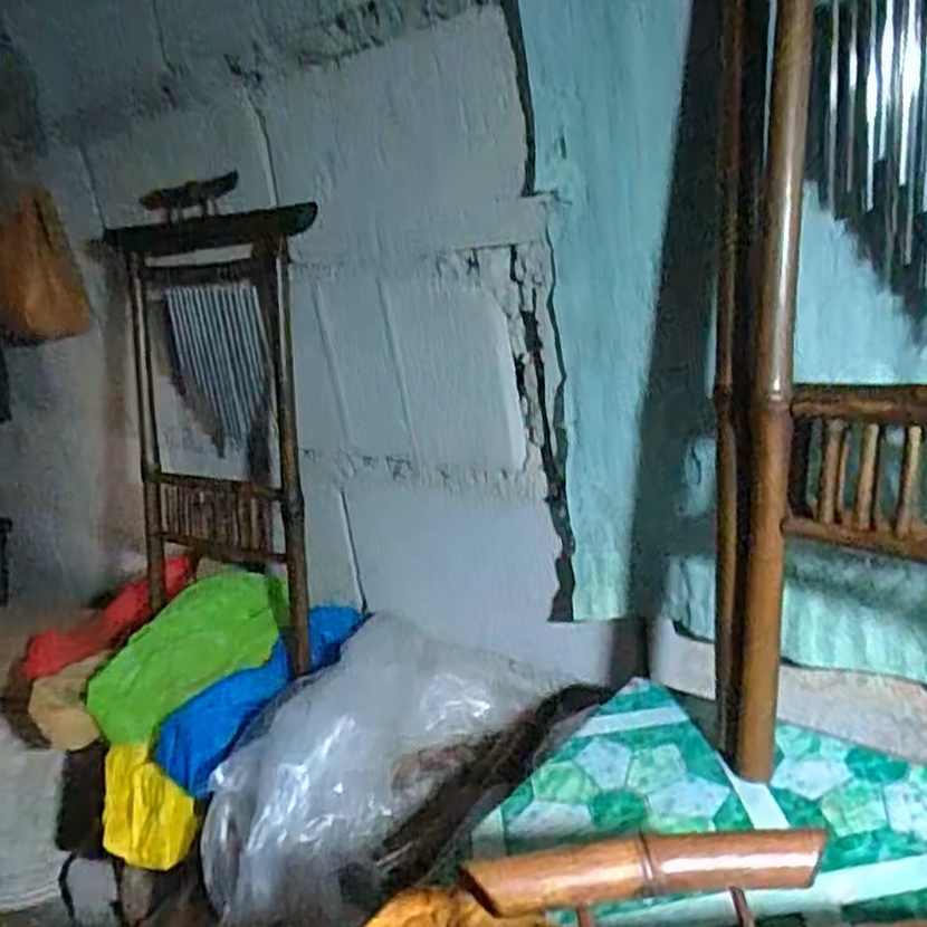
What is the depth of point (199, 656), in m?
0.931
